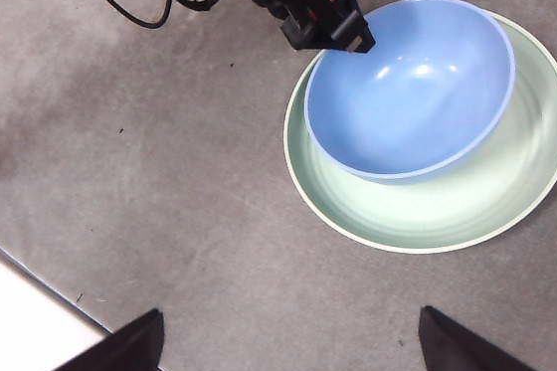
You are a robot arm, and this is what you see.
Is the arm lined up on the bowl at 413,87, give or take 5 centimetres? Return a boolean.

false

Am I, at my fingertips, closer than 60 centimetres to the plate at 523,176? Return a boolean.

true

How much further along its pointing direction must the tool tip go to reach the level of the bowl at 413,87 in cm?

26.5 centimetres

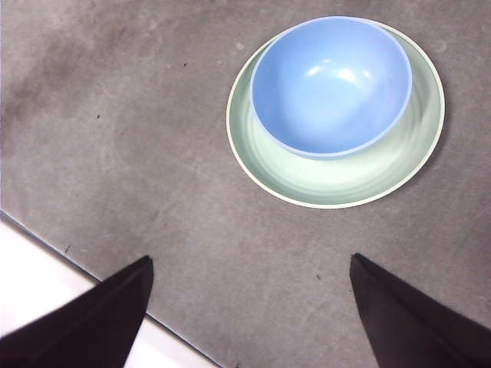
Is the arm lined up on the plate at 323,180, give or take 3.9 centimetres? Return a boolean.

false

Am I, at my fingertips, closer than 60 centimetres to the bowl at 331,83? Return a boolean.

true

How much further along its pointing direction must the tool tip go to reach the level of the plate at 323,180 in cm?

20.7 centimetres

